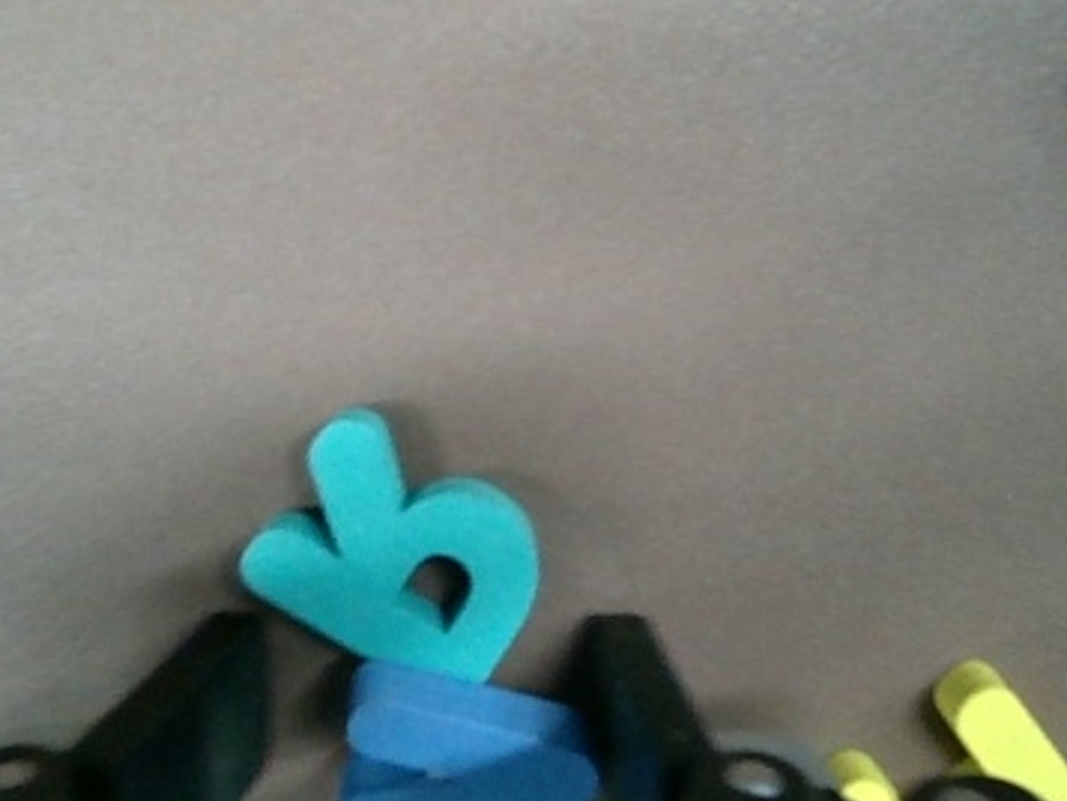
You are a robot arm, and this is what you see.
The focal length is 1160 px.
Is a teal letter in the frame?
Yes.
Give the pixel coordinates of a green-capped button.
No green-capped button visible.
